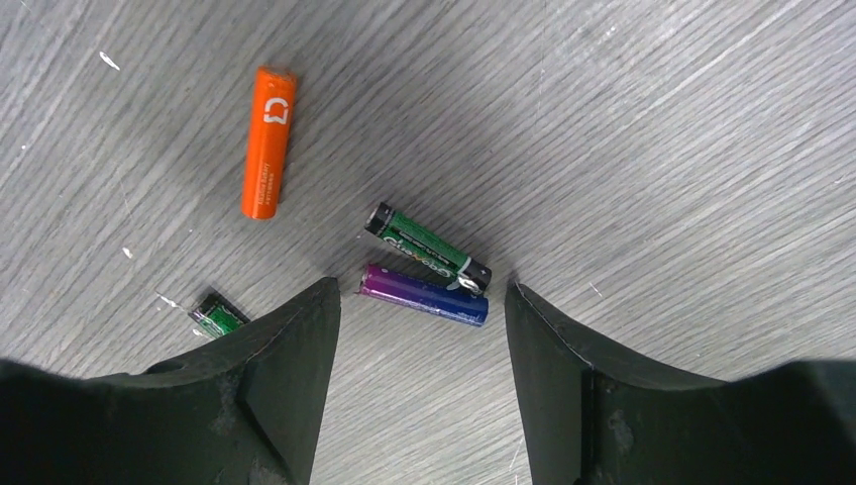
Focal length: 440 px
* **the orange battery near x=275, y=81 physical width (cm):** 1.0
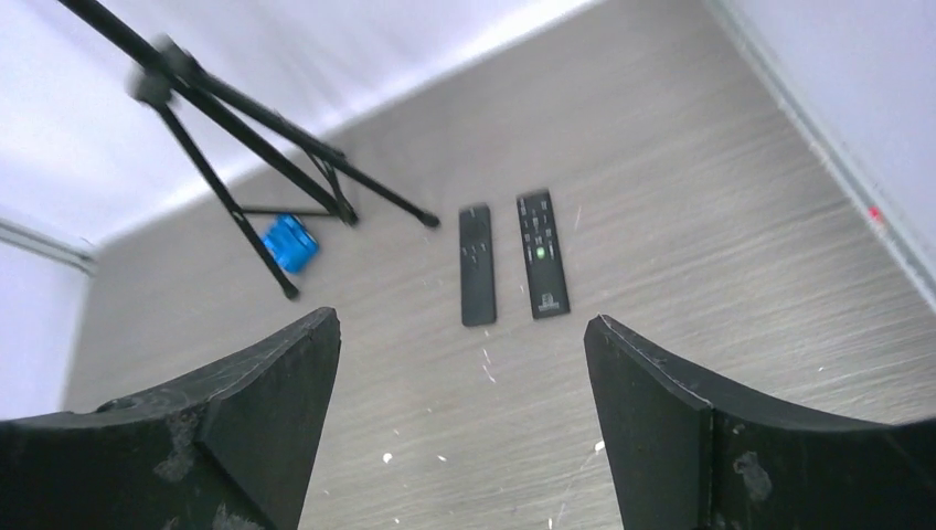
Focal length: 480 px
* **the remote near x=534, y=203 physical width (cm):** 3.9
